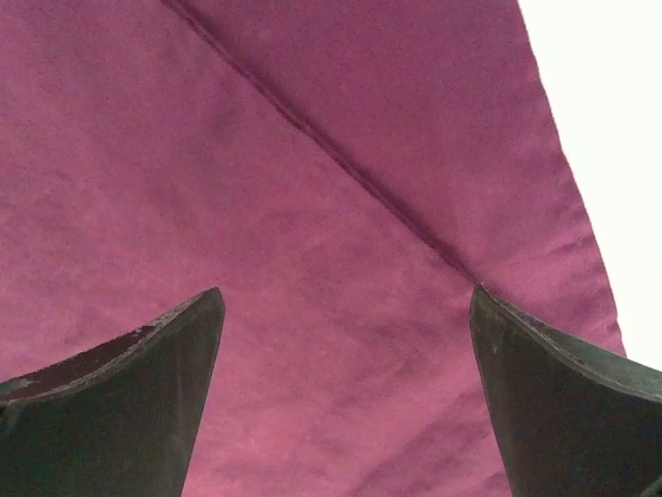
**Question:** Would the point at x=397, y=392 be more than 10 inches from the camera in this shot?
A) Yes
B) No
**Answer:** B

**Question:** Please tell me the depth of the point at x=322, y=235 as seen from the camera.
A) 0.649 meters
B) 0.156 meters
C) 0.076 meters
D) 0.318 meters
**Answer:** B

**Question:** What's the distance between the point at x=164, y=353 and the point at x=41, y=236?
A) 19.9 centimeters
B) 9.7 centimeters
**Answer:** B

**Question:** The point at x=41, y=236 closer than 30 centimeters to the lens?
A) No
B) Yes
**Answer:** B

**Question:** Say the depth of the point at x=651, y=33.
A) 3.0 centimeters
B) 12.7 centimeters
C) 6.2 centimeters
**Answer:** B

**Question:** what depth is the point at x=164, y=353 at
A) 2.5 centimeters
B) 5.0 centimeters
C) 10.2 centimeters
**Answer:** C

